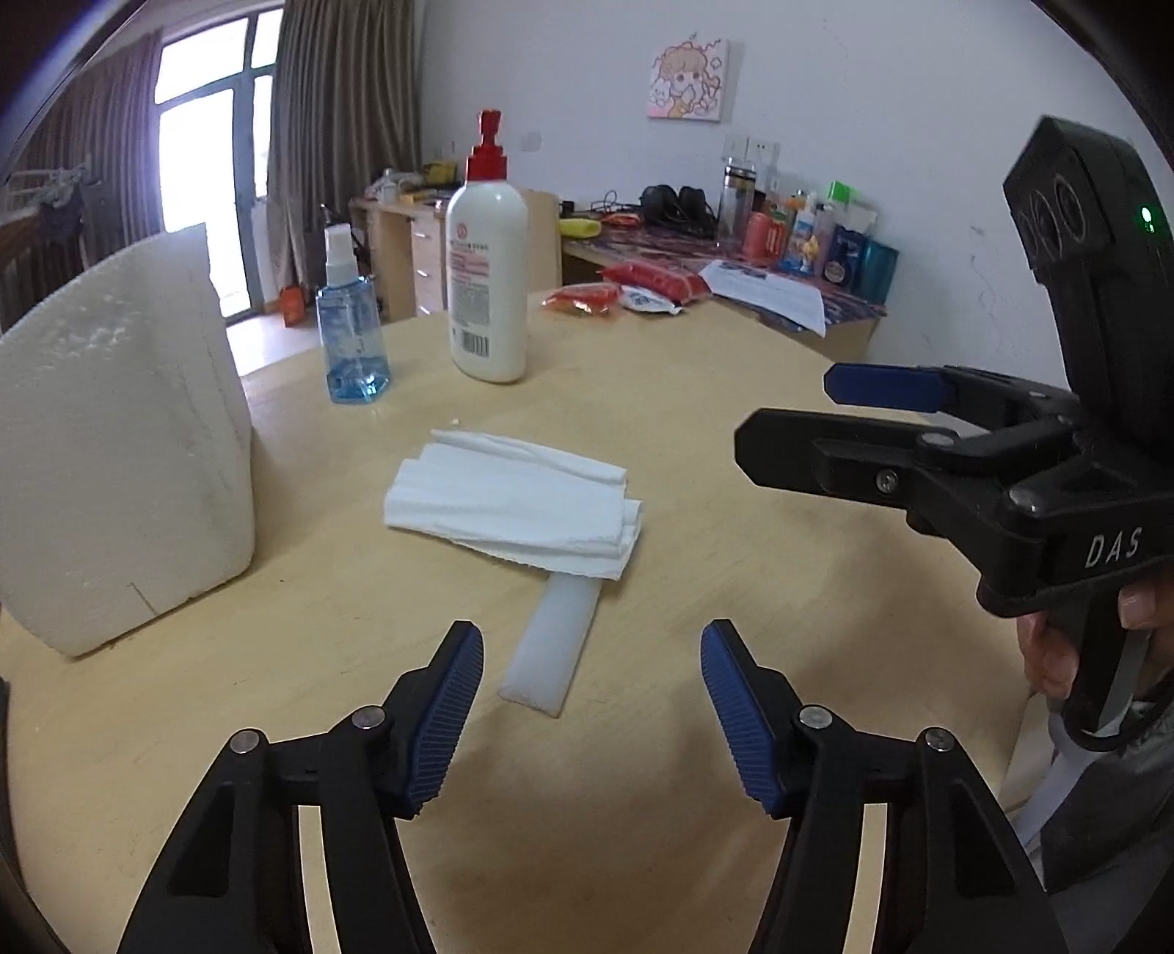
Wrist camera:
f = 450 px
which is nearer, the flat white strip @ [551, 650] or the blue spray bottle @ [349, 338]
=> flat white strip
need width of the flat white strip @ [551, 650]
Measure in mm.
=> 23
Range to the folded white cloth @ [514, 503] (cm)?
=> 19.8
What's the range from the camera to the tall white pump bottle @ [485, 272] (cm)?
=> 25.2
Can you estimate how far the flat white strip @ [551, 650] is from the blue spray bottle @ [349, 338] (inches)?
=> 9.5
